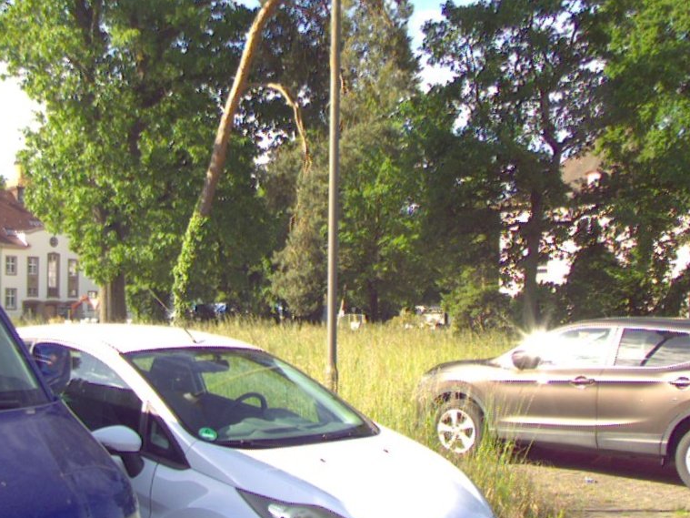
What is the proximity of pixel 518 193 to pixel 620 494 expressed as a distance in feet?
119

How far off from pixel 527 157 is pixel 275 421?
111ft

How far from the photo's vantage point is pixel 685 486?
907 centimetres

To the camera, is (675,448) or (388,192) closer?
(675,448)

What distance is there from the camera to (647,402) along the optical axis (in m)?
9.25

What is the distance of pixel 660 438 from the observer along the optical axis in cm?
904

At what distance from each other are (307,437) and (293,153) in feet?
92.5

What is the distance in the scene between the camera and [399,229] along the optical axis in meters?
67.5

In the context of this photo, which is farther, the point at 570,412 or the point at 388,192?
the point at 388,192

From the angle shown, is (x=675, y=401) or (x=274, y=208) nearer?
(x=675, y=401)

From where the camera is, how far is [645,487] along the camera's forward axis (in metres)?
9.00

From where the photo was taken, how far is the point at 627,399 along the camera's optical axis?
9258 millimetres

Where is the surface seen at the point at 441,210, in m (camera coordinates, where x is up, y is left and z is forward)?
(2.00, -4.02, 41.42)

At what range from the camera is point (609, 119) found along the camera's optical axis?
43561 mm

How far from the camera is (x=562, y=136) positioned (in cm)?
4594

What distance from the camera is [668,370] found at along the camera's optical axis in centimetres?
908

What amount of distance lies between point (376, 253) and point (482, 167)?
83.1 feet

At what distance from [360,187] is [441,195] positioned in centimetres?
2311

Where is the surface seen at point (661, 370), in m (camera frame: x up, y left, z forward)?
(-1.03, -2.92, 9.12)

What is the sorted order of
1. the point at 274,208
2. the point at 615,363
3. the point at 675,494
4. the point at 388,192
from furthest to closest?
the point at 388,192 → the point at 274,208 → the point at 615,363 → the point at 675,494

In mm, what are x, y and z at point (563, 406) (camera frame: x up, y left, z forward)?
(-1467, -2177, 9677)

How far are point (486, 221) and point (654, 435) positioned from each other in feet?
122

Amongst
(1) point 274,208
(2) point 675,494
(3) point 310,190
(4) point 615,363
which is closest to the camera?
(2) point 675,494
